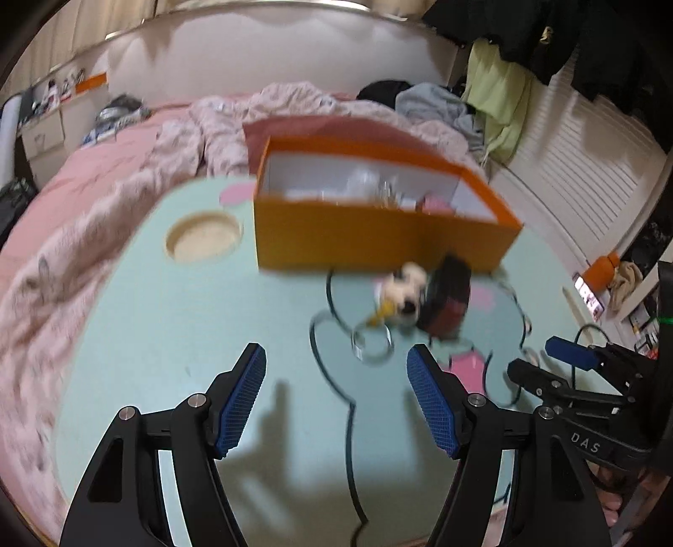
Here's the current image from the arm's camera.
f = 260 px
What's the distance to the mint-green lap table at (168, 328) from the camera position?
I'd estimate 15.0cm.

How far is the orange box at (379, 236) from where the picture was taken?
Roughly 18.4cm.

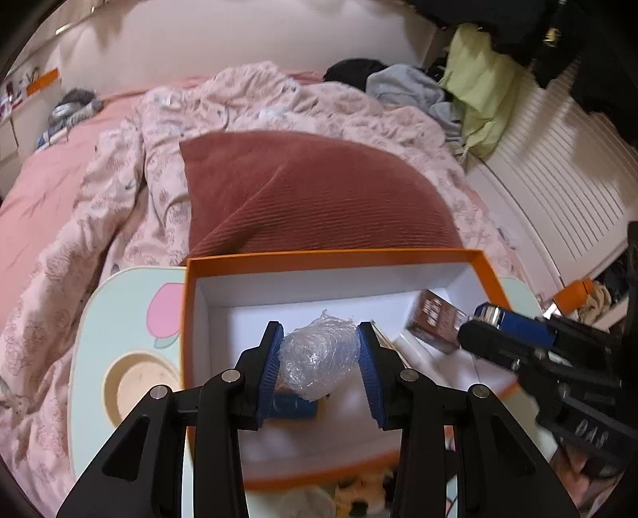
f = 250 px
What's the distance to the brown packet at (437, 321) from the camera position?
I'd estimate 19.1cm.

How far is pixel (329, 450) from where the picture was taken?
Roughly 13.6cm.

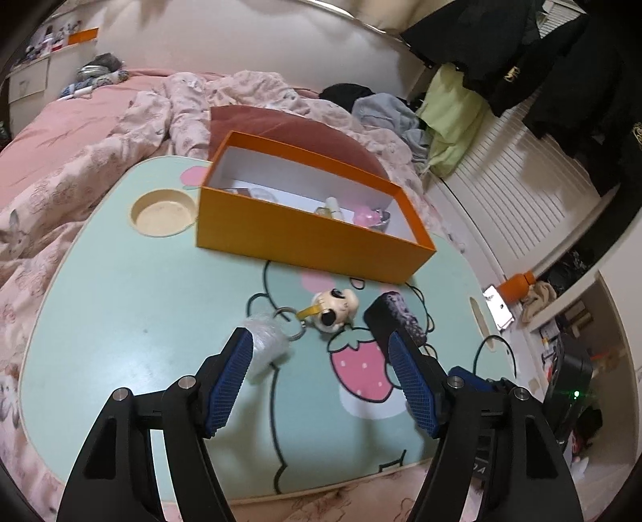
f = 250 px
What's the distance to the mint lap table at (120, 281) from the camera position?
I'd estimate 15.4cm.

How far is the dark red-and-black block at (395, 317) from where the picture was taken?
Roughly 20.2cm.

